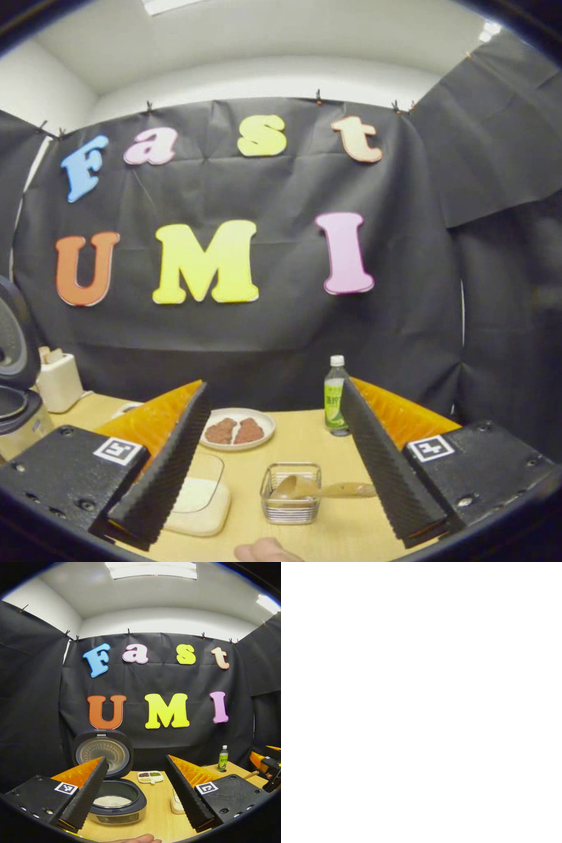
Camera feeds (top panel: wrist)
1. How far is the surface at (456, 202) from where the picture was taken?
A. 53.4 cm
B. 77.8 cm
B. 77.8 cm
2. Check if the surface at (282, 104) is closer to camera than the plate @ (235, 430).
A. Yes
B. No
B. No
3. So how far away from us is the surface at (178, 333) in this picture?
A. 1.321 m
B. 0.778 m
B. 0.778 m
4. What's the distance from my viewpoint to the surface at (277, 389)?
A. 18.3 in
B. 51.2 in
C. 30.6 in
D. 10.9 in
C. 30.6 in
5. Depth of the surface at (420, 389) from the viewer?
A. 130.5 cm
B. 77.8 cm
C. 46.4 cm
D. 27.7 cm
B. 77.8 cm
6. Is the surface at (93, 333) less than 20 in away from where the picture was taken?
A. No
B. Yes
A. No
